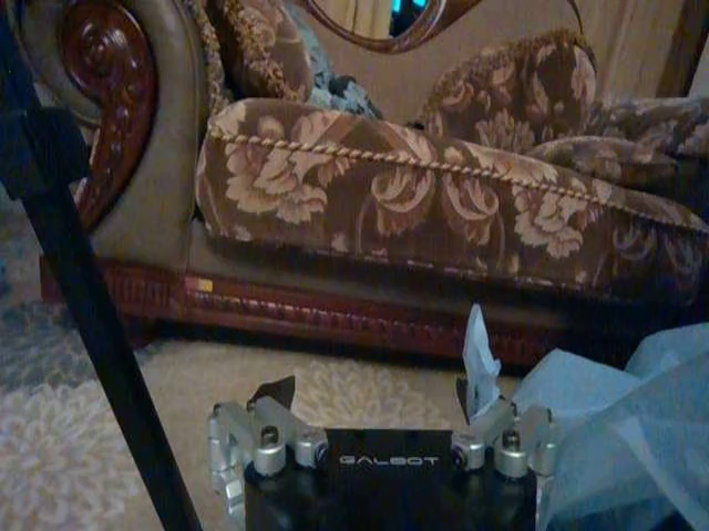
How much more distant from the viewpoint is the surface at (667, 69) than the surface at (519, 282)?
The depth of the surface at (667, 69) exceeds that of the surface at (519, 282) by 161.7 cm.
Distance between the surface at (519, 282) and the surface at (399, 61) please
The vector from the surface at (519, 282) to the surface at (399, 61) has a length of 106.4 cm.
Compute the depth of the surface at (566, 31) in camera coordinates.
In this image, the depth of the surface at (566, 31) is roughly 148.3 cm.
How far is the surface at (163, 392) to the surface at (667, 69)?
The estimated distance from the surface at (667, 69) to the surface at (163, 392) is 325.4 cm.
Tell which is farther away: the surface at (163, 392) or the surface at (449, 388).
Out of the surface at (163, 392) and the surface at (449, 388), the one further from the camera is the surface at (449, 388).
